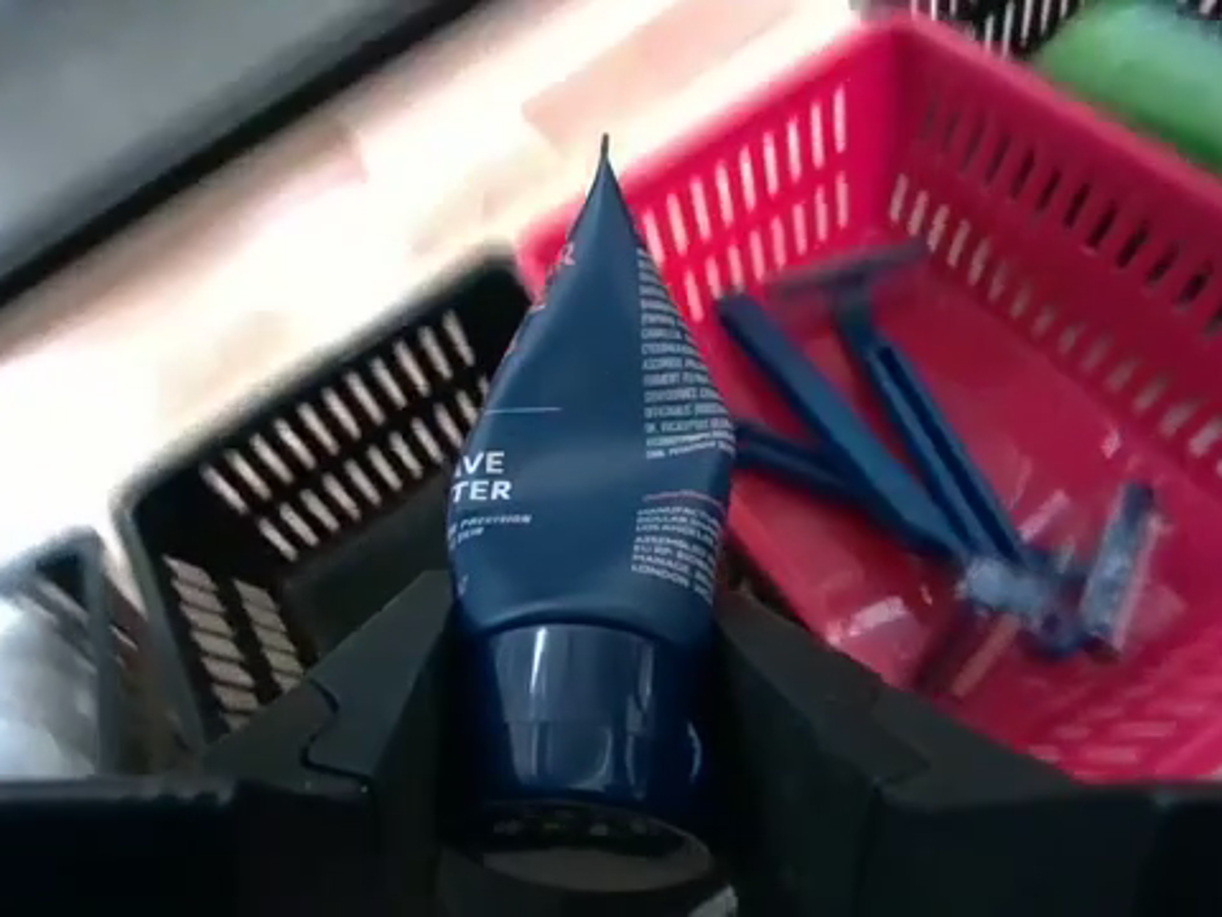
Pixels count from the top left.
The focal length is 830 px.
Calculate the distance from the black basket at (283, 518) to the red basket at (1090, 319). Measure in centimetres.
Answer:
20.3 centimetres or so.
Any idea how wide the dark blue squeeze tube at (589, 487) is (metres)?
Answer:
0.035 metres wide.
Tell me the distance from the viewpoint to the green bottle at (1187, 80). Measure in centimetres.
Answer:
20.2 centimetres.
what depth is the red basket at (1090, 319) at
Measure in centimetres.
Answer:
That's 19.1 centimetres.
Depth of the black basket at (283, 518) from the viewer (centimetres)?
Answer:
The camera is 22.0 centimetres from the black basket at (283, 518).
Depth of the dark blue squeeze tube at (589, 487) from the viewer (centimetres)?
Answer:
Approximately 10.1 centimetres.
